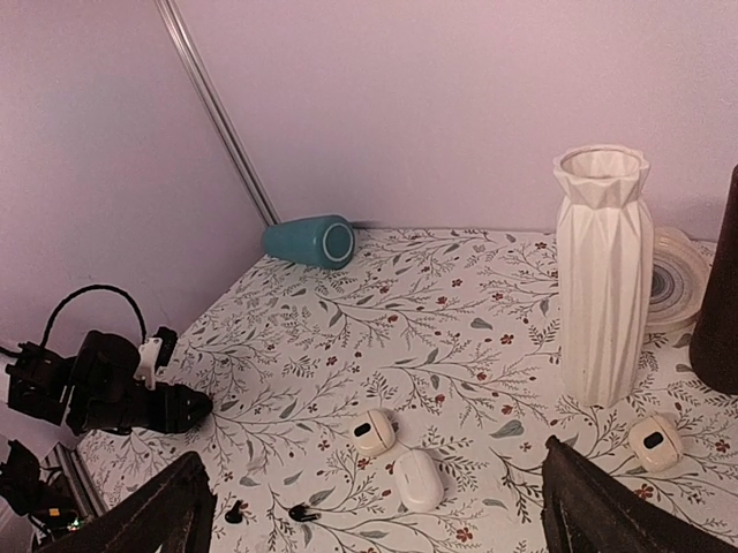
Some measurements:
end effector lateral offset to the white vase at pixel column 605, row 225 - Right 154 millimetres
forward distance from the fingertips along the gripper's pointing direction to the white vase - 155 millimetres
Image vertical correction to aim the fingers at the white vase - Up
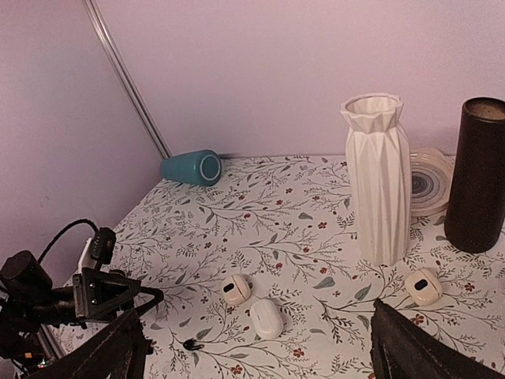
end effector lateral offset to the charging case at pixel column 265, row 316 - Right 16 millimetres
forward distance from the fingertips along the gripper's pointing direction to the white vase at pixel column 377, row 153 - 185 millimetres
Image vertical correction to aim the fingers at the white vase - Up
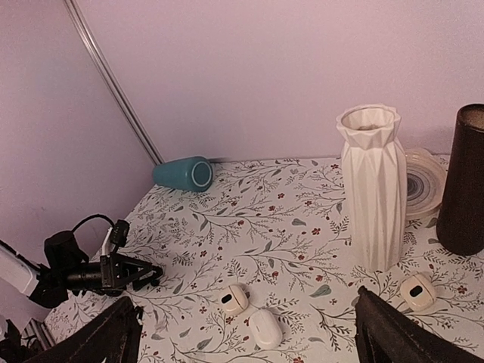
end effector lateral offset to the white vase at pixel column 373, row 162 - Right 130 millimetres
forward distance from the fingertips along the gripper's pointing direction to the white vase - 158 millimetres
